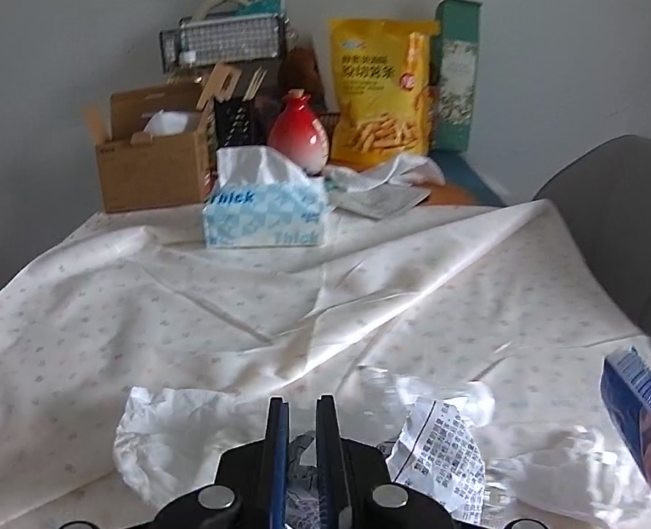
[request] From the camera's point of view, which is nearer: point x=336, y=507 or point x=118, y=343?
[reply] point x=336, y=507
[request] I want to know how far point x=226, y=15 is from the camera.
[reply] 86.4 centimeters
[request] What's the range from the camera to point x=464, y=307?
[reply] 41.9 centimeters
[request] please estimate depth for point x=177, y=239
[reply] 53.5 centimeters
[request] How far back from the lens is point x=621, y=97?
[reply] 95.9 centimeters
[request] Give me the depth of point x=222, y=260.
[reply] 49.5 centimeters
